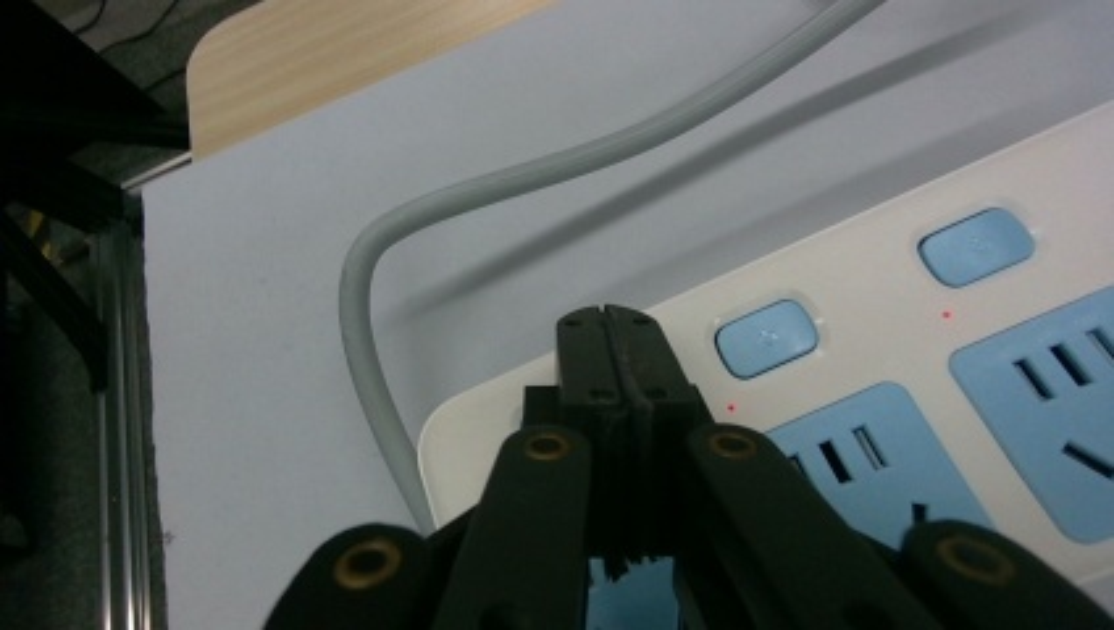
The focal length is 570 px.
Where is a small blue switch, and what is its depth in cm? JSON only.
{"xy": [983, 242], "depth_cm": 10.5}
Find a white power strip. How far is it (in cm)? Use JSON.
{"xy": [865, 295], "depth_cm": 10.7}
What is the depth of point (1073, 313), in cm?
9.8
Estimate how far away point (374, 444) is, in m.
0.151
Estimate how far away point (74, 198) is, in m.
1.050
